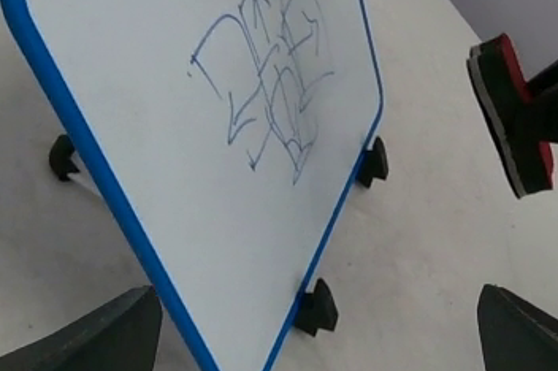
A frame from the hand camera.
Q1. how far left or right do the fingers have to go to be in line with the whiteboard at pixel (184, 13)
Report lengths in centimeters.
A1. left by 5.4

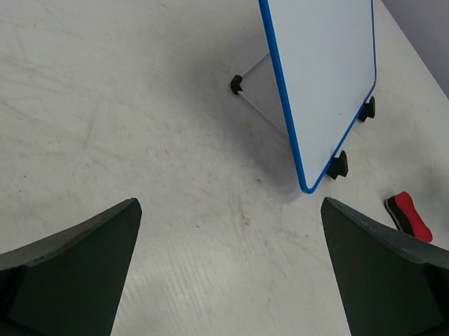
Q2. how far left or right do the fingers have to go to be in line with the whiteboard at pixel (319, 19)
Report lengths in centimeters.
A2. right by 8.8

